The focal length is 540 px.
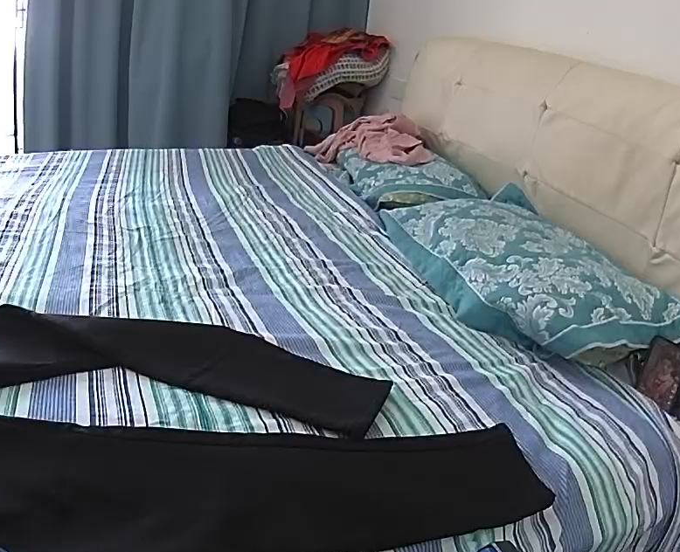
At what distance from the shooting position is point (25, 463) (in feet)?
1.33

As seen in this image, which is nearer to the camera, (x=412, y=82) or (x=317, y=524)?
(x=317, y=524)

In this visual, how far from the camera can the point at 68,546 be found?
0.34m

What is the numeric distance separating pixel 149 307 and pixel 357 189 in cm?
87.5

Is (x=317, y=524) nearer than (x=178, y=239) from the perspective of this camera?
Yes

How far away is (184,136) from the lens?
97.36 inches

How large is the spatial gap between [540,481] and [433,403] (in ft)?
0.58

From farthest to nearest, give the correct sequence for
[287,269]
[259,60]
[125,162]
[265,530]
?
[259,60], [125,162], [287,269], [265,530]

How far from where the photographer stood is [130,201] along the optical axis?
4.113ft

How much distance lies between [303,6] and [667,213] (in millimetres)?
2242

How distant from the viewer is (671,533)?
57.1cm

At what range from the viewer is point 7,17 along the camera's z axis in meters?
2.62

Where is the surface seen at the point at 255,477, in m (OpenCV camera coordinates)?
(-0.074, 0.182, 0.459)

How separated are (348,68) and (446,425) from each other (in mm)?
2170

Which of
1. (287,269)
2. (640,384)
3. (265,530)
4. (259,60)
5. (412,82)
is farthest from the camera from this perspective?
(259,60)

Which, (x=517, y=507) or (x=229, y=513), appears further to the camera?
(x=517, y=507)

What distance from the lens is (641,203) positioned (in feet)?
3.33

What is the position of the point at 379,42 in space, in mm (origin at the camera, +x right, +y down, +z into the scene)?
(234, -1156, 2482)

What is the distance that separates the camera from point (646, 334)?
0.81 meters

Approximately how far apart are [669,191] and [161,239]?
1.05 metres

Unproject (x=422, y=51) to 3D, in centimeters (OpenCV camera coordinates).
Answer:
(33.8, -86.1, 191.6)

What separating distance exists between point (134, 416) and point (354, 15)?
273.7cm

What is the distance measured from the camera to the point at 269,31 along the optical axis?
101.74 inches
